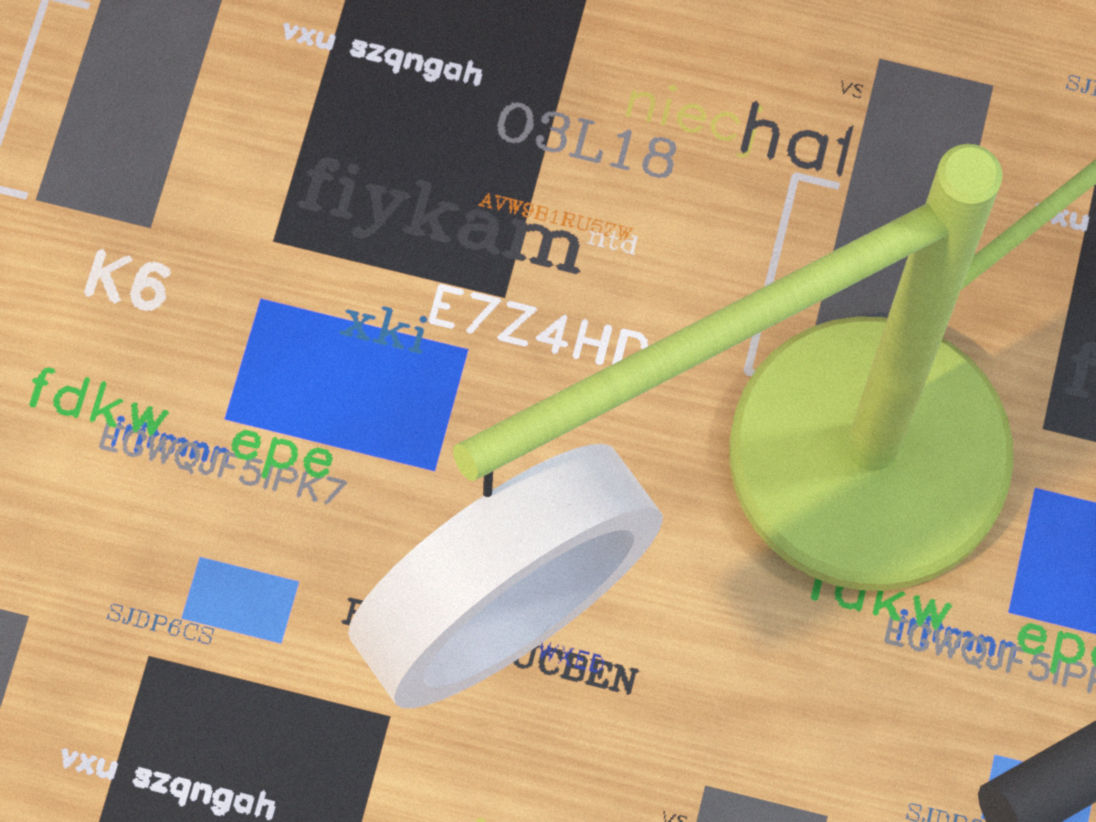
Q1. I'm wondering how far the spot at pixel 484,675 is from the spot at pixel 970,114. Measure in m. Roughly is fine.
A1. Approximately 0.3 meters

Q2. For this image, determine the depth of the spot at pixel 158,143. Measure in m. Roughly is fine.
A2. Approximately 1.3 meters

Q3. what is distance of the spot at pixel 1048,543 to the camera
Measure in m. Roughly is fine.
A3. Approximately 1.3 meters

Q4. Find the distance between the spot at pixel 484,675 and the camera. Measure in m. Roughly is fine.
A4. Approximately 1.1 meters

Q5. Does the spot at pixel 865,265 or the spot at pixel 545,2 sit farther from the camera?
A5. The spot at pixel 545,2

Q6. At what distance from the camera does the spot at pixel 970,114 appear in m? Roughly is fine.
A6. Approximately 1.3 meters

